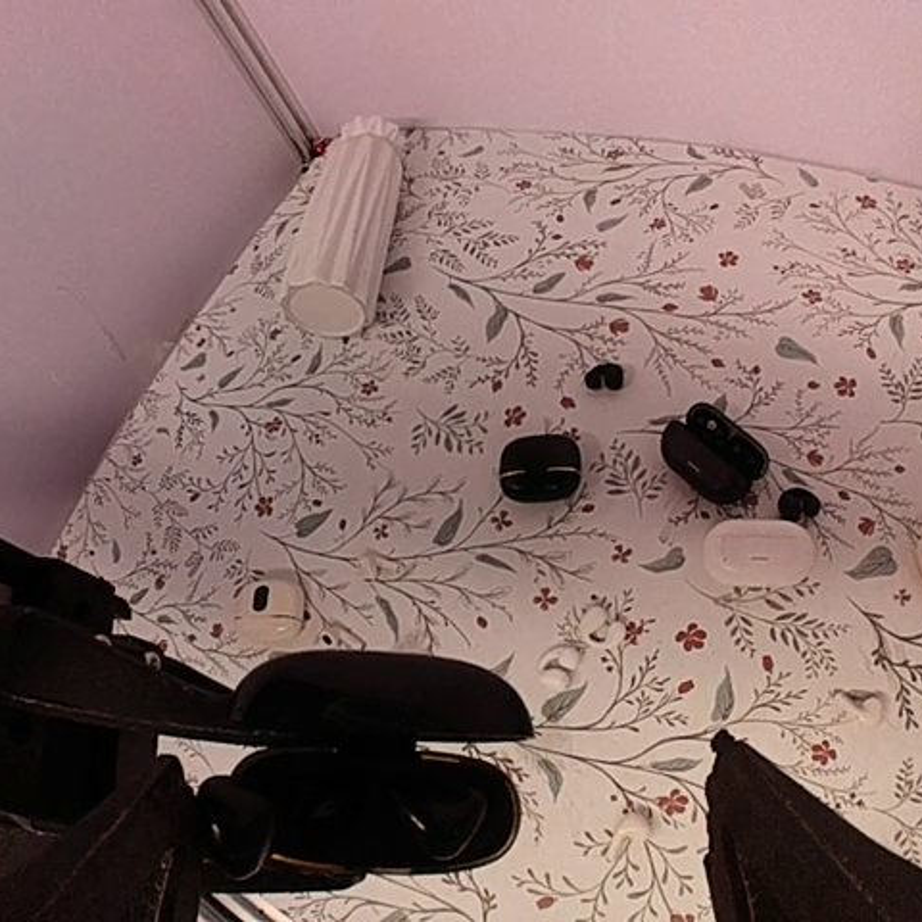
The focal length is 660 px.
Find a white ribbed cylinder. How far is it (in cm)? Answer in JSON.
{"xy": [333, 277], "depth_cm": 49.9}
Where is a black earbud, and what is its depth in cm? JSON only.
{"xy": [798, 504], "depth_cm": 35.4}
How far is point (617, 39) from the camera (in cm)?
47.6
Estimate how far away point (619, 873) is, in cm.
30.1
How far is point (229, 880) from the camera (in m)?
0.100
